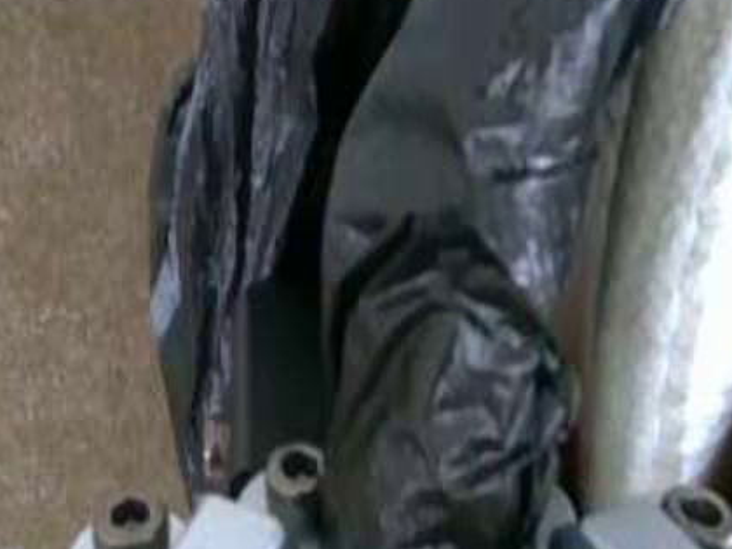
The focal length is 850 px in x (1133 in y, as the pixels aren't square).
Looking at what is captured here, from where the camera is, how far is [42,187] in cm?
40.7

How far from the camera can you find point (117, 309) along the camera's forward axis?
1.342 ft

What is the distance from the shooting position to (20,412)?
1.258 feet

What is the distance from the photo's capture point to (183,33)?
451 mm

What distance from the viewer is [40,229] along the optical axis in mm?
403

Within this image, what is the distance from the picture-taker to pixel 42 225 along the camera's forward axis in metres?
0.403

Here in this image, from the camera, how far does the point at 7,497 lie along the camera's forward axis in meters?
0.375

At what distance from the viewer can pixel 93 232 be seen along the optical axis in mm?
412
